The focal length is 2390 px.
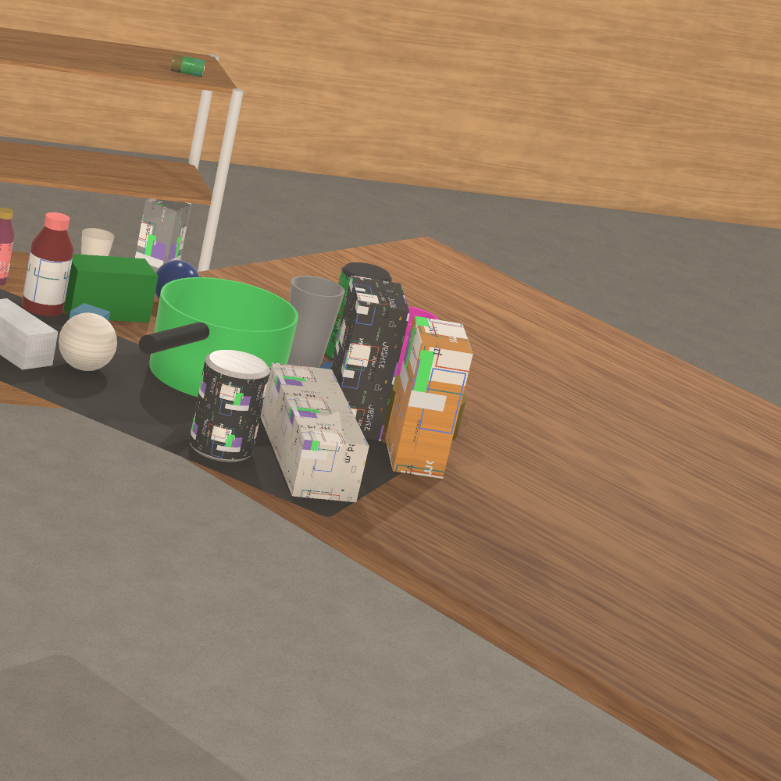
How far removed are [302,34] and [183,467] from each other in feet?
6.917

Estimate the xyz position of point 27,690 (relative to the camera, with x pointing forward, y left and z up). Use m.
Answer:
(3.717, 0.564, -0.467)

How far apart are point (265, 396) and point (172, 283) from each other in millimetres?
210

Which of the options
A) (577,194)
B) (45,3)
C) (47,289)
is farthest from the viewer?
(577,194)

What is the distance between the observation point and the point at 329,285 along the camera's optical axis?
3034 mm

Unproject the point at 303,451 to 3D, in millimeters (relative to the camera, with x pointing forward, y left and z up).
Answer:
(2638, 96, -67)

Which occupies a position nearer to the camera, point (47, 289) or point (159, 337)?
point (159, 337)

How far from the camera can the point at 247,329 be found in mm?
2997

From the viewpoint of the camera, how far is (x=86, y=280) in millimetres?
2997

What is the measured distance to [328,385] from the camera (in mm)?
2793

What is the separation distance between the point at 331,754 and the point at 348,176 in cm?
309.6

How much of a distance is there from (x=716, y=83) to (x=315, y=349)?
13.145ft

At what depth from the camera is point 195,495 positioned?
450.2 cm

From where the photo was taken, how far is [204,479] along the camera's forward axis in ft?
15.008

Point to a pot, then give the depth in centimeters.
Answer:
[208,338], 283.3 centimeters

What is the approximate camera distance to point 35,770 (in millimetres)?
3513

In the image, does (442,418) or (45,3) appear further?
(45,3)

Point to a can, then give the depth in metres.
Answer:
[229, 405], 2.676 metres

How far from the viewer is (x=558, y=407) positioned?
308.8 centimetres
